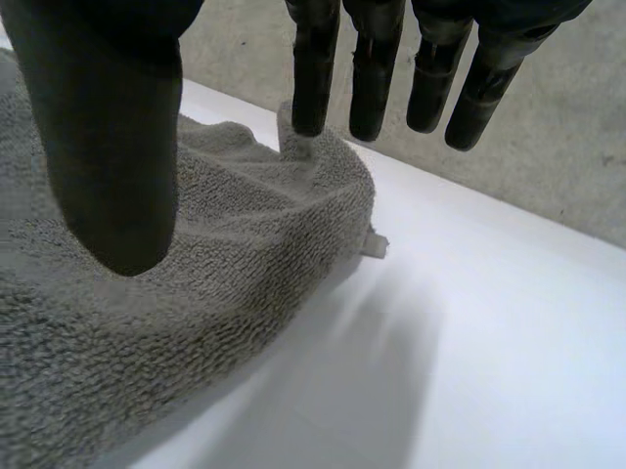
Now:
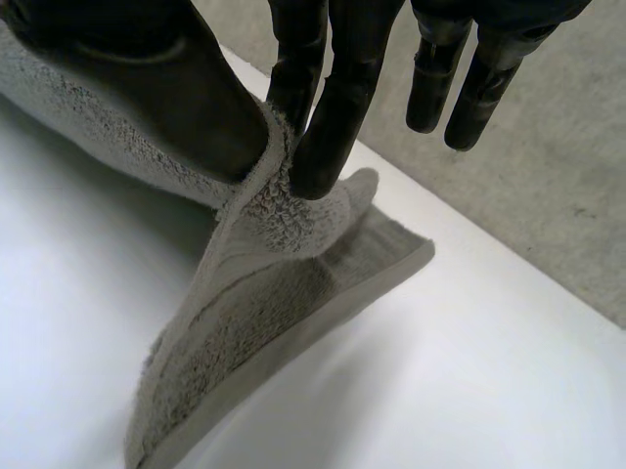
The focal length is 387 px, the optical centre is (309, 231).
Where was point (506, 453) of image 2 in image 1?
out of view
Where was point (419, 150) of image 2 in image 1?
[419, 139]
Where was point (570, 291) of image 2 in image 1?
[617, 245]
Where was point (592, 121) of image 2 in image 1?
[600, 63]
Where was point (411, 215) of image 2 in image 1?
[439, 206]
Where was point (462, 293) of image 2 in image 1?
[530, 278]
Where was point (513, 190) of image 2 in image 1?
[530, 154]
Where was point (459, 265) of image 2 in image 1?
[510, 247]
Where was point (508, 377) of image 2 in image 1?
out of view
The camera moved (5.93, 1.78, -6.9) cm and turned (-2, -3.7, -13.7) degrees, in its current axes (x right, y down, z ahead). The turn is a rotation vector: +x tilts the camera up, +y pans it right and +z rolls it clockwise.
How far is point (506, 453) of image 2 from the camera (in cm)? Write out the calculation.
Match in image 1: out of view, so can't triangulate
Depth ≈ 31.5 cm
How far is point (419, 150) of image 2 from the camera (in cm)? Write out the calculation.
Match in image 1: (419, 139)
Lens distortion: small
Corrected for the turn = (419, 139) rotated by (2, 3.7, 13.7) degrees = (468, 155)
Parallax in x = 468 - 419 = 49 px
Pixels from centre = 468 - 309 = 159 px
Depth = (focal length × move right - pixels from centre × move ahead) / parallax = (387 × 5.93 - 159 × (-6.9)) / 49 = (2294.91 - (-1097.1)) / 49 = 3392.01 / 49 = 69.2 cm
